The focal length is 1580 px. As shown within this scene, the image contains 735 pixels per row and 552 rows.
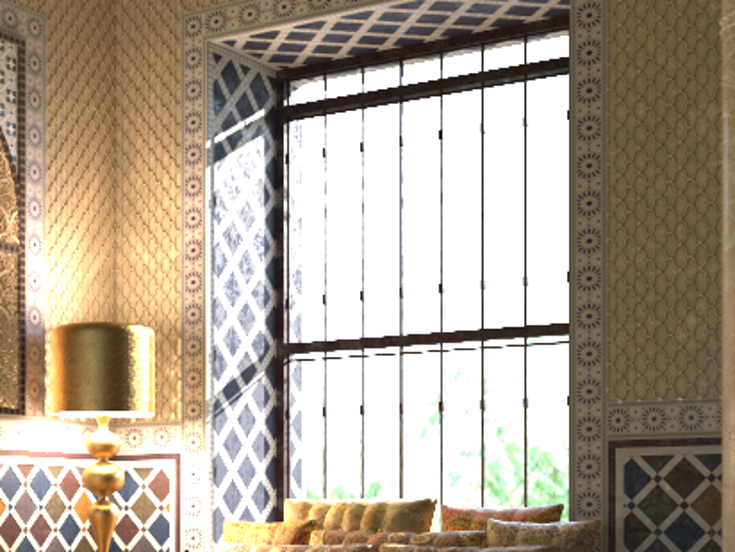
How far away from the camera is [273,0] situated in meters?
11.7

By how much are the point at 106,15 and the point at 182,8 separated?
66 centimetres

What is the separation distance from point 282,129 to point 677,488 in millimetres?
4563

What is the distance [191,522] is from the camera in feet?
37.7

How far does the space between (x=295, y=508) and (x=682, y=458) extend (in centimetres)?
265

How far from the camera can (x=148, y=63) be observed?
1222cm

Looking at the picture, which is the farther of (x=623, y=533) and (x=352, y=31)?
(x=352, y=31)

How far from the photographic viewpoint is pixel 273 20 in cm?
1170

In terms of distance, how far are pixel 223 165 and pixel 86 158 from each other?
1.03 metres

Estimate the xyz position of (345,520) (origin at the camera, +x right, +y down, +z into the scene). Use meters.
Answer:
(-0.14, 1.63, 10.55)

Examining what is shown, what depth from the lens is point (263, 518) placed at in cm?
1210

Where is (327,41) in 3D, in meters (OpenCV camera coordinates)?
(-0.31, -1.70, 12.10)

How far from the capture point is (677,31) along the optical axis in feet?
33.6

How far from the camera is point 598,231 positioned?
10288mm

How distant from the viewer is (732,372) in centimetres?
887

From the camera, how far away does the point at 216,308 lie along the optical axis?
1179 cm

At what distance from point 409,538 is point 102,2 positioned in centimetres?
490

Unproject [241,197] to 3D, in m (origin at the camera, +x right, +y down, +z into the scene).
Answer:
(-0.96, -0.59, 12.21)

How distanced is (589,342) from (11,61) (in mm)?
4502

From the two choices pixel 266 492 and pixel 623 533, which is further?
pixel 266 492
